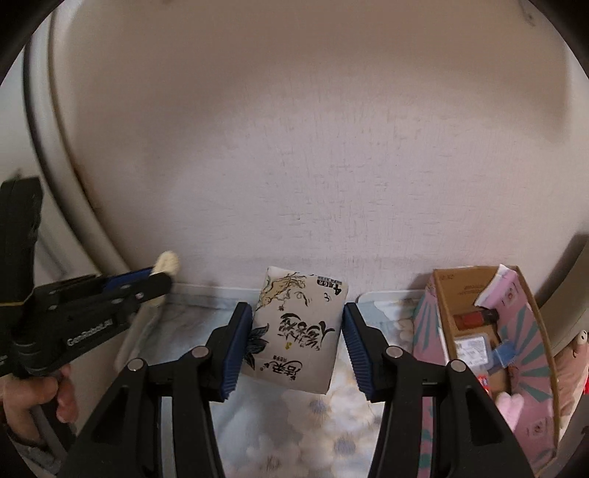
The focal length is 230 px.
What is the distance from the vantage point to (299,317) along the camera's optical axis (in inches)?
4.20

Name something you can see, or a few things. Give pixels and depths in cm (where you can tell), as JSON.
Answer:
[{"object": "textured wall", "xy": [294, 146], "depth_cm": 22.1}, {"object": "pale blue floral cloth", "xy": [294, 433], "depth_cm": 22.4}, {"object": "pink patterned cardboard box", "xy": [489, 338]}]

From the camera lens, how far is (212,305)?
399 millimetres

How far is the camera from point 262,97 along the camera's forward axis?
187 millimetres

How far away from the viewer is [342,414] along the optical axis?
0.236m

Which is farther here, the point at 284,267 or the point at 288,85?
the point at 284,267

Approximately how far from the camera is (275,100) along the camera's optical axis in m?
0.188

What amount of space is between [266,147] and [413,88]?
0.551 feet

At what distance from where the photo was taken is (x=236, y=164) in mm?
243

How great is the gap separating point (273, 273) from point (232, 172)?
0.575 feet

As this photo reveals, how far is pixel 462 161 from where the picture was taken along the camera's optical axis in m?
0.189

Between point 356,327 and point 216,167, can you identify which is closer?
point 356,327

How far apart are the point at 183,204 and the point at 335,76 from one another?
0.256 m

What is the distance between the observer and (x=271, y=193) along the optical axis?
0.868ft

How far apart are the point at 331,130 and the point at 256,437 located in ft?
1.260

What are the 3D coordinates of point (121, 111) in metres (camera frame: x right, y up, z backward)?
(-0.230, 0.184, -0.195)

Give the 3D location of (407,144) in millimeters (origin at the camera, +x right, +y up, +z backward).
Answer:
(120, 109, -195)

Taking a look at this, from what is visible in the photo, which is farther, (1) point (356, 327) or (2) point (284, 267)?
(2) point (284, 267)
